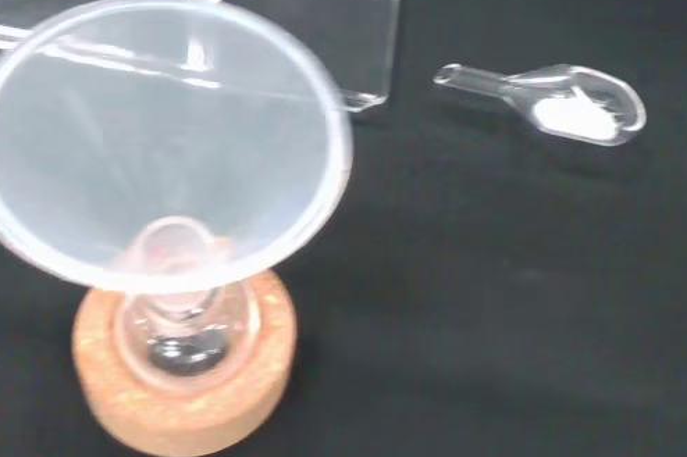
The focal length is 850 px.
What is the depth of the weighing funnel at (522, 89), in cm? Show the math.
Actual size ≈ 11.7 cm
Endpoints: (442, 69), (645, 120)
Size in the image = √((645 - 442)² + (120 - 69)²) = 209 px
Depth = focal length · actual size / size in the image = 850 · 11.7 / 209 = 47.6 cm
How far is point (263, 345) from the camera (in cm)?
34.0
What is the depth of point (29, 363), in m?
0.355
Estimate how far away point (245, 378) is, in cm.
33.3
